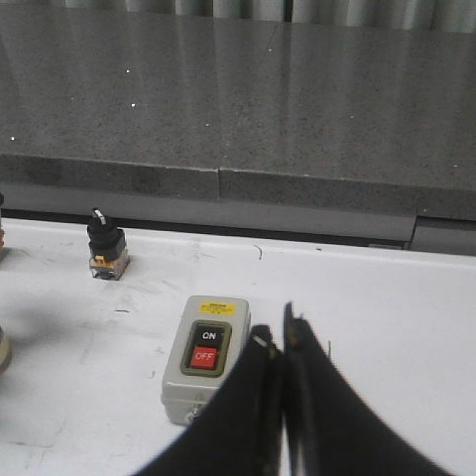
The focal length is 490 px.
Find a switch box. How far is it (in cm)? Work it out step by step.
Location: (210, 337)
Edge pixels: (182, 424), (224, 297)
Apparent size = sqrt((224 - 182)^2 + (424 - 297)^2) = 134 px
Real size ≈ 10.7 cm
Depth = focal length * real size / apparent size = 490 * 10.7 / 134 = 39.1 cm
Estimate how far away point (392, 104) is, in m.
0.69
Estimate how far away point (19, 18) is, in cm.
97.2
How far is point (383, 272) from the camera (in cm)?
54.2
